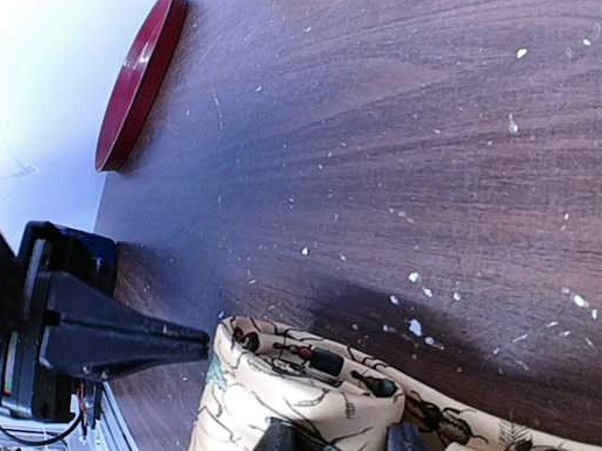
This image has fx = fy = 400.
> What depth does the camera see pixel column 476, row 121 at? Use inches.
4.3in.
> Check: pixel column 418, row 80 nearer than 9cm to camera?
No.
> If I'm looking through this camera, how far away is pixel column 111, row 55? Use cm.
63.4cm.
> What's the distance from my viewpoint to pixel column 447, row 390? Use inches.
3.9in.
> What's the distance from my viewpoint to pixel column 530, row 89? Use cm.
9.7cm.
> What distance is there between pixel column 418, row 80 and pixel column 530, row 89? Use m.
0.044m.
